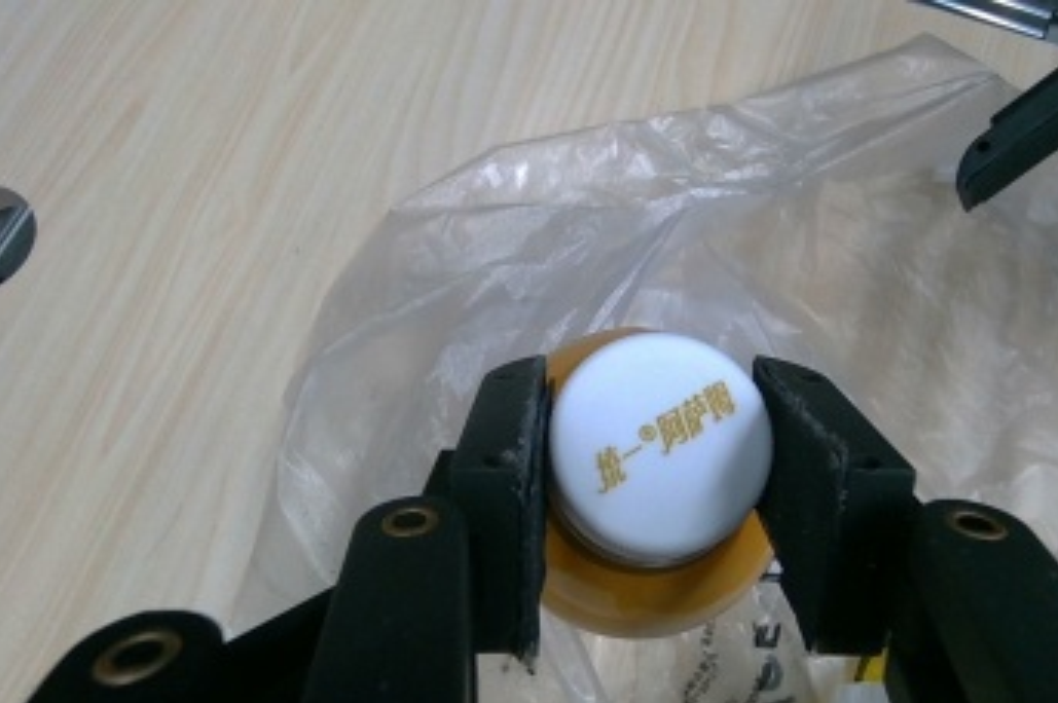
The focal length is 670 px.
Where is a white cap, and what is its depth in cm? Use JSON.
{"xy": [661, 439], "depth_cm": 9.0}
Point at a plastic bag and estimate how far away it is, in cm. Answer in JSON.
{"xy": [748, 223], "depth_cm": 27.6}
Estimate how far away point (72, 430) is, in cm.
25.3
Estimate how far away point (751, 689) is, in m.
0.210
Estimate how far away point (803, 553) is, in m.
0.083
